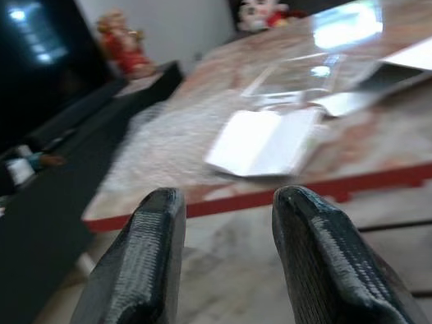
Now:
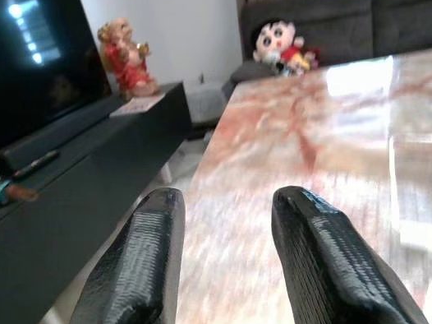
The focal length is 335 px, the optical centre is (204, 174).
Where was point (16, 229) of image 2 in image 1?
[51, 187]
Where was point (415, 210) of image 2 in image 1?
[269, 97]
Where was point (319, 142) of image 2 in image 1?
[242, 76]
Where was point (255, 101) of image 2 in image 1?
[214, 60]
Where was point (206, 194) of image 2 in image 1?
[164, 116]
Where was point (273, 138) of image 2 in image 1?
[215, 80]
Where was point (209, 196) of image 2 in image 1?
[165, 116]
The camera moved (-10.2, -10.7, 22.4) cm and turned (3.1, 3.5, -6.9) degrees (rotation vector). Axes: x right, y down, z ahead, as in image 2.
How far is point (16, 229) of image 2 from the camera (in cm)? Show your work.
Same point in image 1: (51, 187)
Lens distortion: small
Without the rotation = (51, 187) rotated by (-3.1, -3.5, 6.9) degrees = (24, 185)
Shift in y = 185 - 229 = -44 px
Pixels from centre = 185 - 174 = 11 px
Depth = (focal length * move down - pixels from centre * move ahead) / shift = (335 * (-10.7) - 11 * 22.4) / (-44) = (-3584.5 - 246.4) / (-44) = -3830.9 / (-44) = 87.1 cm
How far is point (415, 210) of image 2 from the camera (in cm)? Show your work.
Same point in image 1: (269, 97)
Lens distortion: small
Without the rotation = (269, 97) rotated by (-3.1, -3.5, 6.9) degrees = (255, 123)
Shift in x = 255 - 415 = -160 px
Pixels from centre = 255 - 204 = 51 px
Depth = (focal length * move right - pixels from centre * move ahead) / shift = (335 * (-10.2) - 51 * 22.4) / (-160) = (-3417 - 1142.4) / (-160) = -4559.4 / (-160) = 28.5 cm
